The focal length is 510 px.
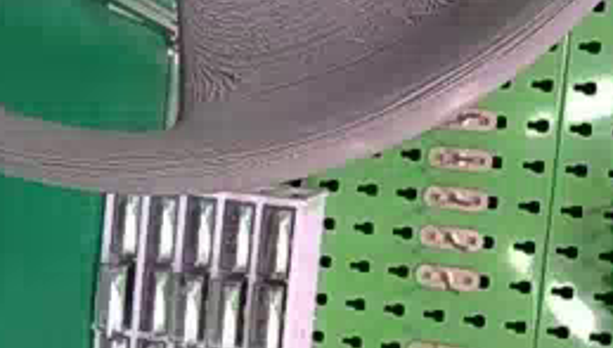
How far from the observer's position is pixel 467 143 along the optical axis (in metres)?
0.63

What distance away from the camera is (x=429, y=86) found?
0.11m

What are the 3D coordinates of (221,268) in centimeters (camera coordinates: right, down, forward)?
(-8.7, 9.8, 53.3)

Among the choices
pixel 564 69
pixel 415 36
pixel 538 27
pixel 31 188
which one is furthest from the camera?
pixel 564 69

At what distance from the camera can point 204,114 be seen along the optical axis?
136mm

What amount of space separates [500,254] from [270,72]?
0.56m

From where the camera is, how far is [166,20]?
61.8cm

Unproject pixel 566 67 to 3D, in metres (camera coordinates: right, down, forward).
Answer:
(0.316, -0.129, 0.607)

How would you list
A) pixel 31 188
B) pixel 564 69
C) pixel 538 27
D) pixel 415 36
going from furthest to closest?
pixel 564 69, pixel 31 188, pixel 415 36, pixel 538 27

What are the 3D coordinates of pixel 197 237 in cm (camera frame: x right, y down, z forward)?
(-11.3, 6.6, 53.8)

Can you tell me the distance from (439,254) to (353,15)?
1.800ft

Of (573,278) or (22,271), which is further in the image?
(573,278)

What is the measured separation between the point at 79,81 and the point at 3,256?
179mm

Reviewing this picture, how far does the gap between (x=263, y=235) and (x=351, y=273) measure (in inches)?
7.15

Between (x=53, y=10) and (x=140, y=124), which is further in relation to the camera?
(x=140, y=124)

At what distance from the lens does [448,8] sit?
0.13m

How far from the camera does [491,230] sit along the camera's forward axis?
62.8 centimetres

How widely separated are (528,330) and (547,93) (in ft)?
0.96

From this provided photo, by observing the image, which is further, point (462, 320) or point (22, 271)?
point (462, 320)

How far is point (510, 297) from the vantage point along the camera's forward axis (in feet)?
2.06

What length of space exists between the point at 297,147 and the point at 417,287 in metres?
0.57

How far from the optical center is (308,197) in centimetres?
56.9

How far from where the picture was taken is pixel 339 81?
13.2 cm
